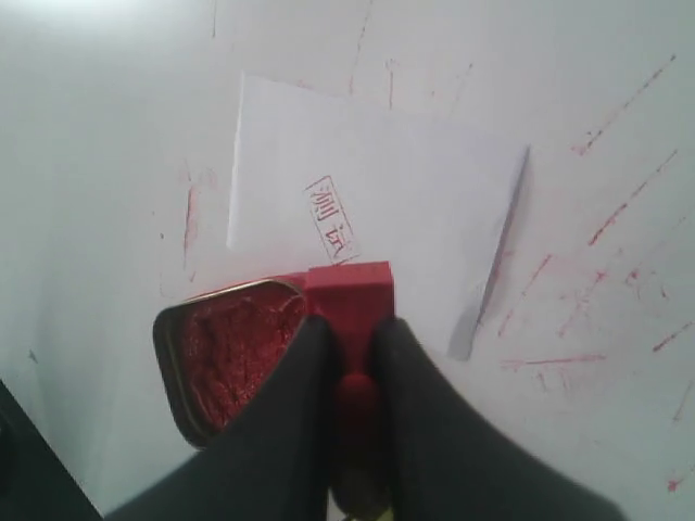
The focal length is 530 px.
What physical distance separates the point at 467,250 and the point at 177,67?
0.643ft

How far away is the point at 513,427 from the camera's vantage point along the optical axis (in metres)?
0.206

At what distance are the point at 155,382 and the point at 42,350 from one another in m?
0.158

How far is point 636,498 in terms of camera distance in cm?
18.3

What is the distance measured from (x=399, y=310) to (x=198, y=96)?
16.2 centimetres

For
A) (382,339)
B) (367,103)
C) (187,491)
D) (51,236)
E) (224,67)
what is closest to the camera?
(187,491)

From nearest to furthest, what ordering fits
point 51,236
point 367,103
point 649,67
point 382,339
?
1. point 382,339
2. point 649,67
3. point 367,103
4. point 51,236

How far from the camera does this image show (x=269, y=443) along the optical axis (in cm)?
7.5

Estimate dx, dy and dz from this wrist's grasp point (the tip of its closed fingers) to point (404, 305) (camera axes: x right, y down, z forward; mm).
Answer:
(25, -2, 108)

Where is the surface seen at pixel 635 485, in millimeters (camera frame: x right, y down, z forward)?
(98, 85, 183)

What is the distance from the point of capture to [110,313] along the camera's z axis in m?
0.376

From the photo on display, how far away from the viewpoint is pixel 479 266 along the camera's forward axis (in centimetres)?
20.7

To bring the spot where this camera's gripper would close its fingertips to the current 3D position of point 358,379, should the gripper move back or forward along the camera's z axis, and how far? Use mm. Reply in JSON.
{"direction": "back", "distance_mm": 23}

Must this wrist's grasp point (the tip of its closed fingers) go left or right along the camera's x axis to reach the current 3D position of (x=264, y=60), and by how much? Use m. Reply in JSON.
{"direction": "left", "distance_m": 0.039}

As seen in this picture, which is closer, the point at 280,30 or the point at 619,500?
the point at 619,500

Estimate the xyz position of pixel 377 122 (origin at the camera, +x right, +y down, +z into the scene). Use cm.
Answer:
(1.3, -4.8, 22.6)

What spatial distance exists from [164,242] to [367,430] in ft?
0.905

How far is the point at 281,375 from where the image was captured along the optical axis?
93 millimetres

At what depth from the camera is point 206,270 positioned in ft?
1.005

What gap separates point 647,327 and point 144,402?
308 millimetres

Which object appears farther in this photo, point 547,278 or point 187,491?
point 547,278

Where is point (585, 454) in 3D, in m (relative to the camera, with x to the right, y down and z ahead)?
(0.085, 0.078, 0.191)

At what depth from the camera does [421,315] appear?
0.735 ft

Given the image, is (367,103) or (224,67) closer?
(367,103)

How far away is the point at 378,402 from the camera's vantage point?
0.282 ft

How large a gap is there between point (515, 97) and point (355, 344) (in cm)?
12.4

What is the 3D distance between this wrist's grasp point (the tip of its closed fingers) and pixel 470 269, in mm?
103
